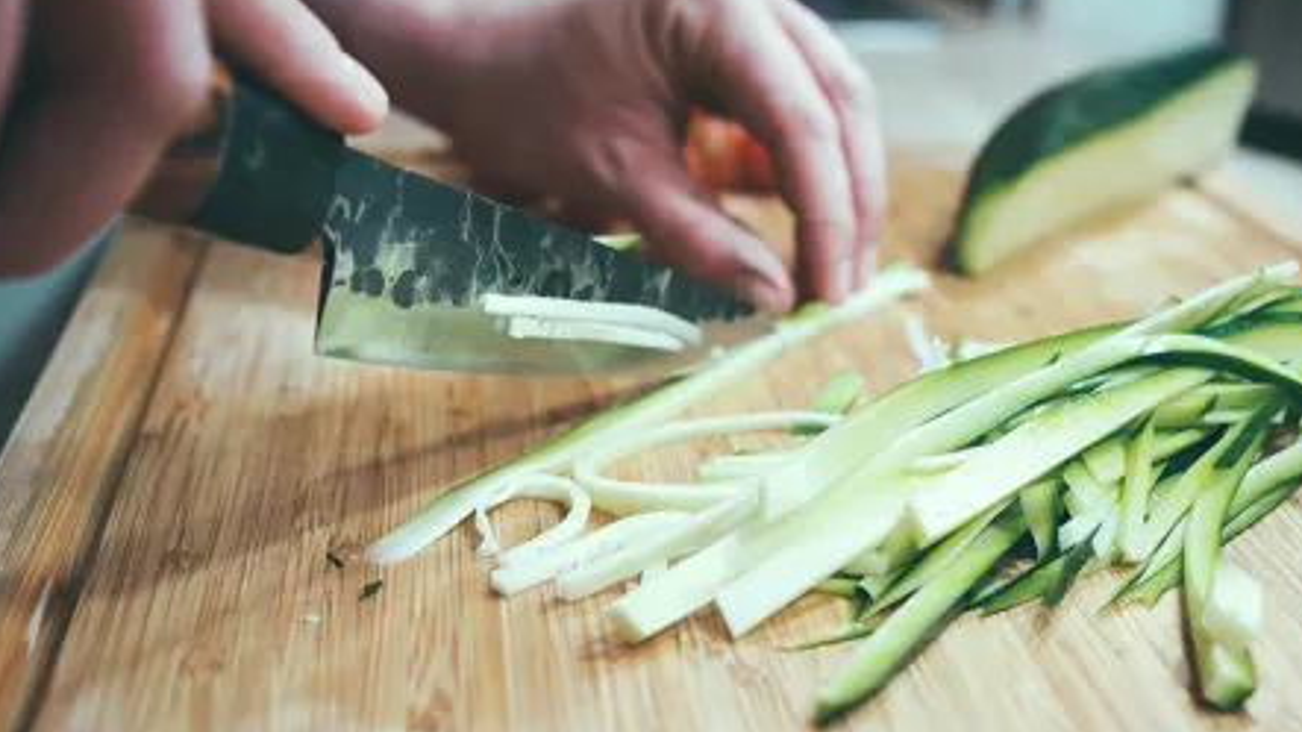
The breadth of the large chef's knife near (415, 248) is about 4.9 centimeters.
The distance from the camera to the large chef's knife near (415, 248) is 55.9 centimeters.
